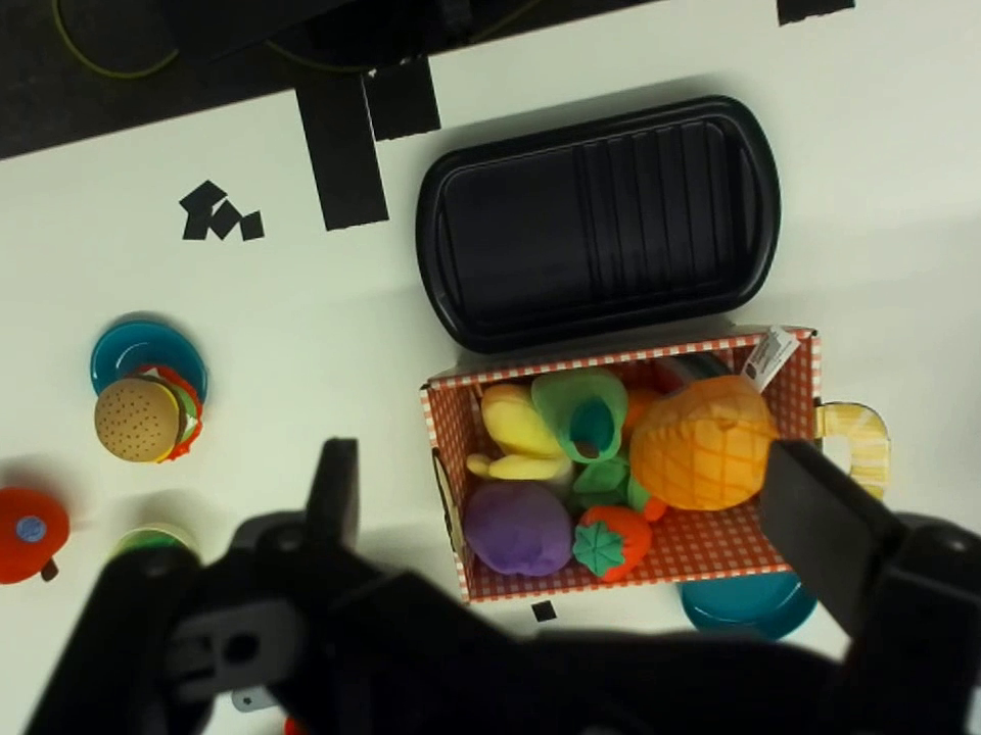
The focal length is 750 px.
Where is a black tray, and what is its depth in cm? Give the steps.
Pixel: (597, 223)
Opposite edges: (420, 266), (777, 191)
Span in pixels = √((777 - 420)² + (266 - 191)²) = 365 px
Physical span ≈ 25.8 cm
Depth = focal length × physical span / span in pixels = 750 × 25.8 / 365 = 53.0 cm
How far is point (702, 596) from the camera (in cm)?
65.6
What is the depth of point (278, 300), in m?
0.612
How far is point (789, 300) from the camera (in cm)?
57.9
